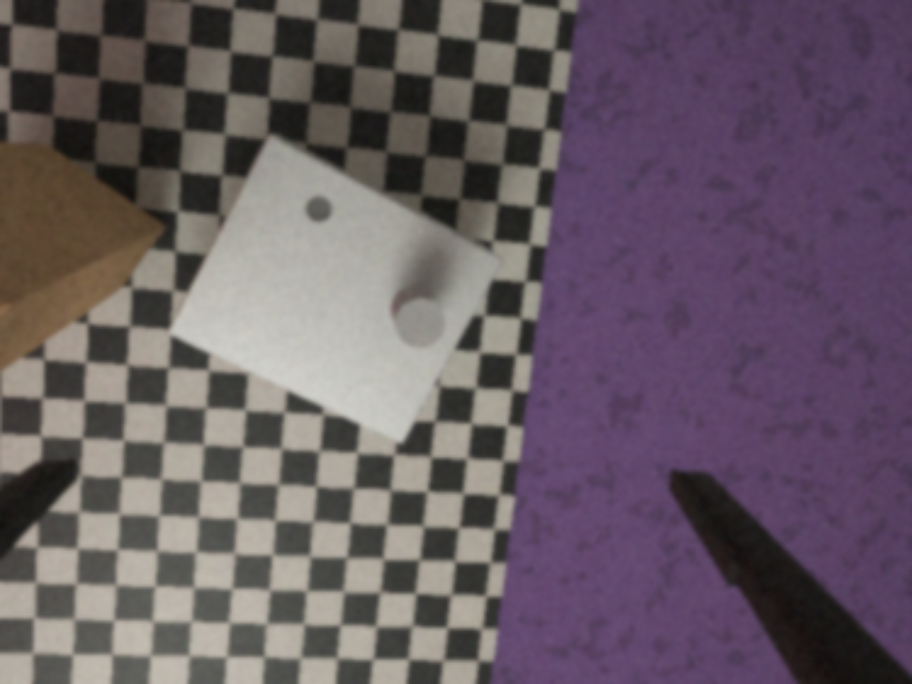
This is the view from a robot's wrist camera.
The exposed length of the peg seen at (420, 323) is 1.6 centimeters.
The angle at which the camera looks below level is 73 deg.
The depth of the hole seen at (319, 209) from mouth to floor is 0.5 centimeters.
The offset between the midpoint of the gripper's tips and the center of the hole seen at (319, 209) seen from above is 4.5 centimeters.
